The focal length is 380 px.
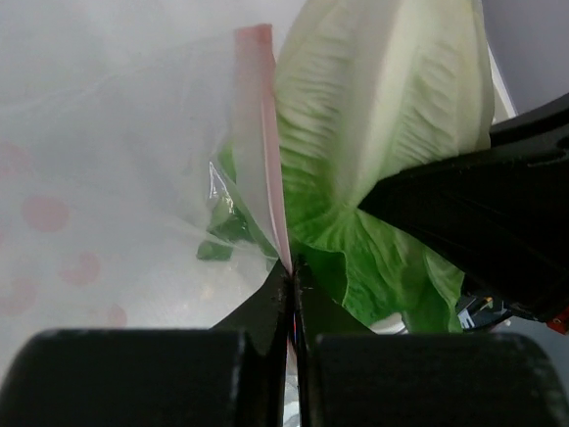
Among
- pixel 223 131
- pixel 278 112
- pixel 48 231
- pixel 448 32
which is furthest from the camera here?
pixel 223 131

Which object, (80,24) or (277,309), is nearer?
(277,309)

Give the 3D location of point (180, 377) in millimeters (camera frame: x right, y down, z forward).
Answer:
(-8, 13, 31)

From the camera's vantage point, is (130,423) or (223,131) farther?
(223,131)

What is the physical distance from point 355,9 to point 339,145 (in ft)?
0.15

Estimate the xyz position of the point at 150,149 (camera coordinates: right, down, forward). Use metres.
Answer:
(-0.130, -0.063, 0.368)

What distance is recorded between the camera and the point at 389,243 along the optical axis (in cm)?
16.5

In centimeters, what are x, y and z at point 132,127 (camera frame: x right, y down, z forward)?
(-14.5, -8.2, 36.2)

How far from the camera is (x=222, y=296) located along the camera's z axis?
40.5 centimetres

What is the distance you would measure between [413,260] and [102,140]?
0.997 feet

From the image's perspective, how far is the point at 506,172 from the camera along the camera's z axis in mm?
119

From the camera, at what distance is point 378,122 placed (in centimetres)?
12.8

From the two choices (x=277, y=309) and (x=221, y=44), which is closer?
(x=277, y=309)

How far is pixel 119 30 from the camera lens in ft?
1.20

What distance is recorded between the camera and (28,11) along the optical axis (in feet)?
1.10

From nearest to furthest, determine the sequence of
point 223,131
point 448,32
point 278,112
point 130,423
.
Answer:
point 130,423
point 448,32
point 278,112
point 223,131

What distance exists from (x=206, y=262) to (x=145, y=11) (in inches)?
10.21

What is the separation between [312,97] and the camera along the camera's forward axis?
0.14 m

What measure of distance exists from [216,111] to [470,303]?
1.455 feet

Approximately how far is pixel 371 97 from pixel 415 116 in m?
0.02

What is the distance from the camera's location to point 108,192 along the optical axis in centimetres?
35.1

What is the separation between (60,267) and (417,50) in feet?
1.11

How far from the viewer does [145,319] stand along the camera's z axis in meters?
0.37
